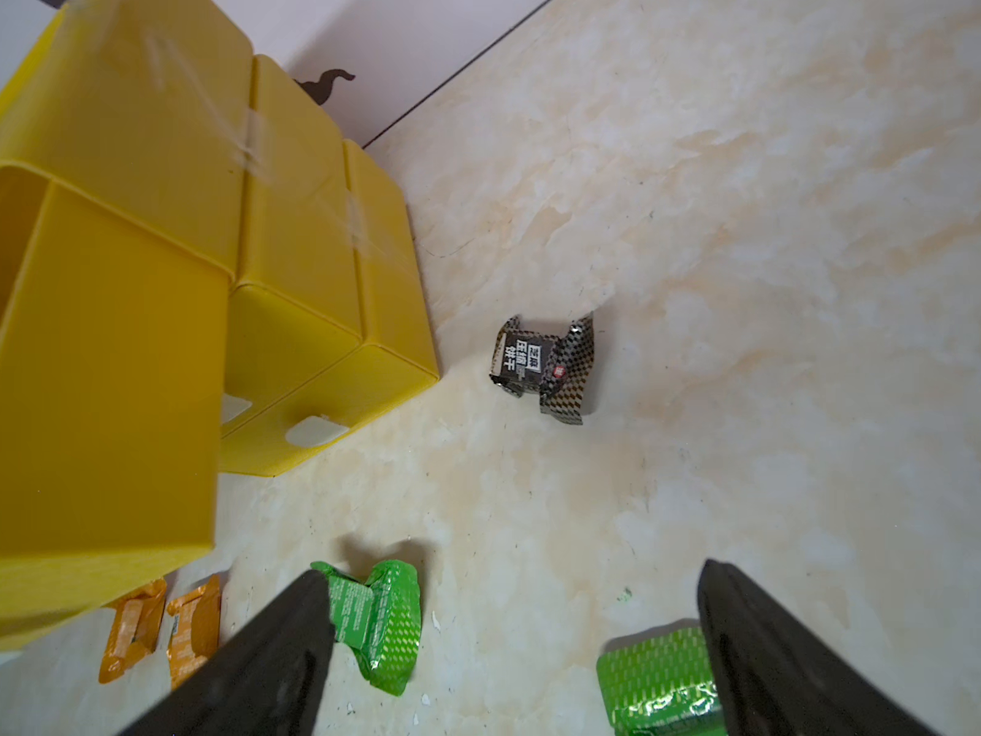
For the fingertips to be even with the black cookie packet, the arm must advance sixteen centimetres.
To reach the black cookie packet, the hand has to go right.
